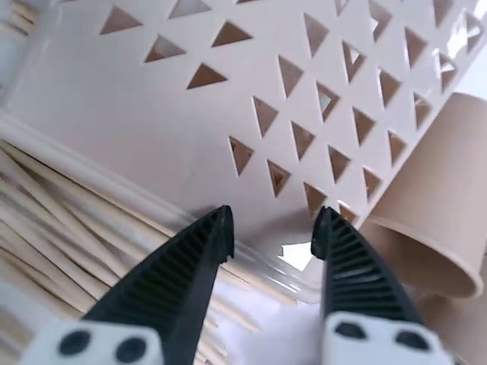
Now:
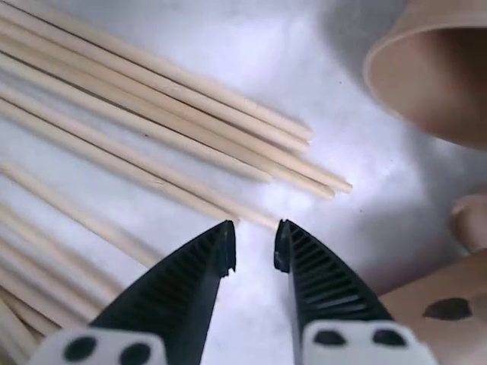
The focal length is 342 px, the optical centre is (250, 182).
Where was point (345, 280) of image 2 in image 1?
on the gripper
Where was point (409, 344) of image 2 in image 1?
on the gripper
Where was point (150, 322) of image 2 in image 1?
on the gripper
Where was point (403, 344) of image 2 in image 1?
on the gripper
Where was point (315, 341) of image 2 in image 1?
on the gripper
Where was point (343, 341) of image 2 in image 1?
on the gripper
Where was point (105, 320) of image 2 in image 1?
on the gripper
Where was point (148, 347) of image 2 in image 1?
on the gripper
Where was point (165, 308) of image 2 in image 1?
on the gripper
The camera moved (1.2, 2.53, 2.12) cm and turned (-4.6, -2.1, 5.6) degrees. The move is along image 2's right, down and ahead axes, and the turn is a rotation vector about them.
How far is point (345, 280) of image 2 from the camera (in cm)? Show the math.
Match in image 1: it moves with the camera, so can't triangulate
Depth by eye ≈ 9.9 cm
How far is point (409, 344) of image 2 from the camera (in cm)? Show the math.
Match in image 1: it moves with the camera, so can't triangulate
Depth by eye ≈ 7.4 cm
